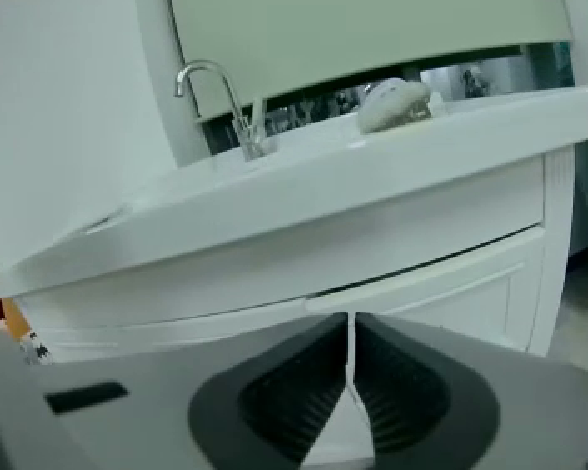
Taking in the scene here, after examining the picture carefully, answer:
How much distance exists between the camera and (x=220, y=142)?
99.9 cm

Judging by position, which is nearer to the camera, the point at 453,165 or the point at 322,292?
the point at 453,165

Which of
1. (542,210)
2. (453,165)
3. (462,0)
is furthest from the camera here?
(462,0)

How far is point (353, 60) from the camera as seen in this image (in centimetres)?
69.3

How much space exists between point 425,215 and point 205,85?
901 mm

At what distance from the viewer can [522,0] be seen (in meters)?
0.44

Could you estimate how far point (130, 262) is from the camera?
25.1 cm

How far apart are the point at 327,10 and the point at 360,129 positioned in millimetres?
493

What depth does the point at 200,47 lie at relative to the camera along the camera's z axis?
749 millimetres

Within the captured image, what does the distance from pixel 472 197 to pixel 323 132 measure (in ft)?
1.55

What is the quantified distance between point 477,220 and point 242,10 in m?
0.96

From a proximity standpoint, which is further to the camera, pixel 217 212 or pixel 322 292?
pixel 322 292

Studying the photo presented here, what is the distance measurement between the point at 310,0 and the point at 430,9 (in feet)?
1.38

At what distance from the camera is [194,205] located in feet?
0.68

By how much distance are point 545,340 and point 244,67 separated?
1084mm

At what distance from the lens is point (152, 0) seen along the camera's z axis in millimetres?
622

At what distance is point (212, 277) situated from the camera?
0.29 m

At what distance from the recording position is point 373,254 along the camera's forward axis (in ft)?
0.81

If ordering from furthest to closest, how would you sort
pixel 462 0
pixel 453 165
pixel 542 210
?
pixel 462 0, pixel 542 210, pixel 453 165

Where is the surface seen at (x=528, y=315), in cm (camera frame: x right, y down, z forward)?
(32.7, 13.5, 26.5)

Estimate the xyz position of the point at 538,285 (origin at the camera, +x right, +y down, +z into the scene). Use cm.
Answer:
(31.8, 8.4, 24.1)

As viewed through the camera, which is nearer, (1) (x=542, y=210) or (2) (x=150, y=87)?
(1) (x=542, y=210)

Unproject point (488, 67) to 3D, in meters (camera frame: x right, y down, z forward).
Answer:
(0.971, -0.841, 0.852)
